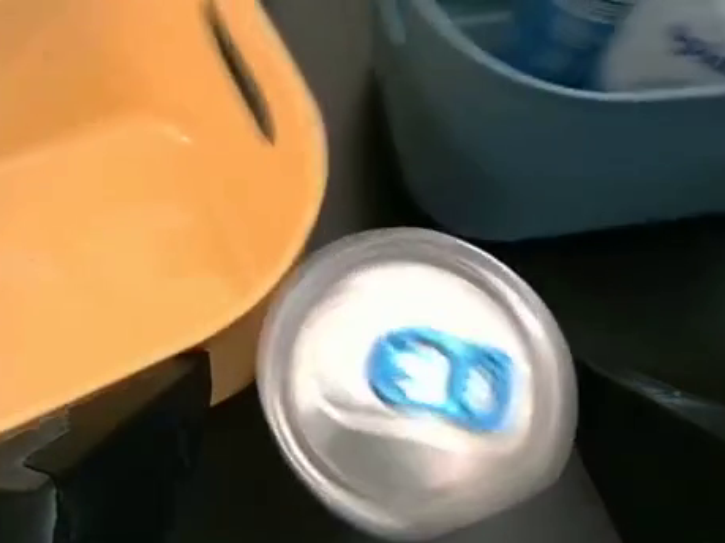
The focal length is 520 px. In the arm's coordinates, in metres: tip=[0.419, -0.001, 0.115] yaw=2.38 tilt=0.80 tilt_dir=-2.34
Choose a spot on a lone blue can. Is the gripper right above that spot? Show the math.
Lone blue can: pixel (411, 376)
Spot straight below the gripper: (388, 373)
Error right in the picture ≈ 0.003 m
Error up in the picture ≈ -0.006 m
Picture right, in the arm's axes = (cos(yaw), sin(yaw)) = (cos(2.38), sin(2.38)) = (-0.724, 0.690)
Picture up, in the arm's axes = (-sin(yaw), cos(yaw)) = (-0.690, -0.724)
Move = error right × picture right + error up × picture up = 0.003 × (-0.724, 0.690) + (-0.006) × (-0.690, -0.724) = (0.002, 0.006) m
Target = tip + move = (0.419, -0.001) + (0.002, 0.006) = (0.421, 0.005) m
Distance to move = √(0.002² + 0.006²) = 0.006 m
Lined up (within 0.02 m)? 0.006 < 0.02, so yes
